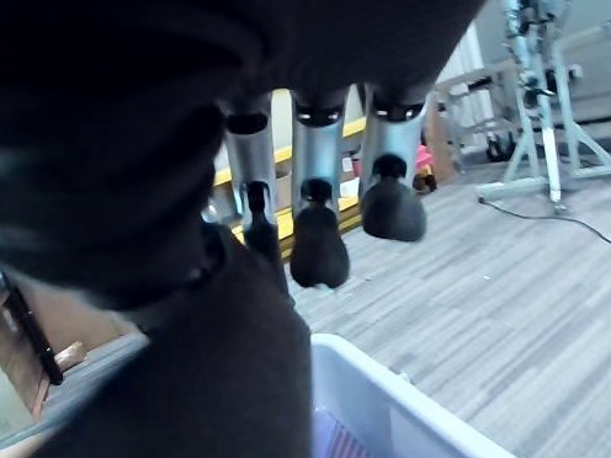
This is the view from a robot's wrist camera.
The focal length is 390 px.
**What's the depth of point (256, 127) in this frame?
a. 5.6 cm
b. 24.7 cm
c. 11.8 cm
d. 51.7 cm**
c

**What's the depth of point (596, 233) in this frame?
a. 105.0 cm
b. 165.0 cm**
b

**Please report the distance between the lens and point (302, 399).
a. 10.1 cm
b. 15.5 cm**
a

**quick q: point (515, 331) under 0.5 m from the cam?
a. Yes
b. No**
b

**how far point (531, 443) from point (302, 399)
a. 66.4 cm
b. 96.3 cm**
b

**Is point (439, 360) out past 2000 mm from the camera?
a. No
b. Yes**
a

